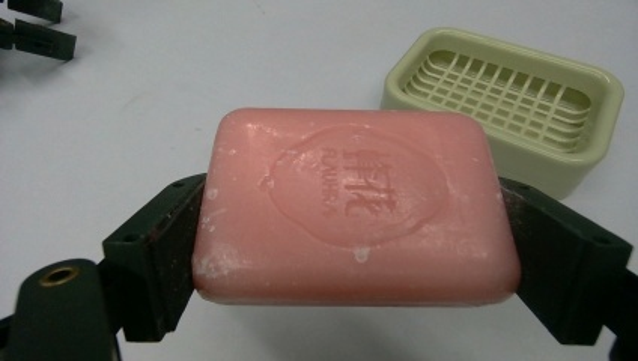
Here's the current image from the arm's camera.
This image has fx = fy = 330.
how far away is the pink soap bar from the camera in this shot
~75 mm.
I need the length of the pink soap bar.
~72 mm.
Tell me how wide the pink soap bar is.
~49 mm.
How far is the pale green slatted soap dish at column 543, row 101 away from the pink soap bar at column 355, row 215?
~195 mm.
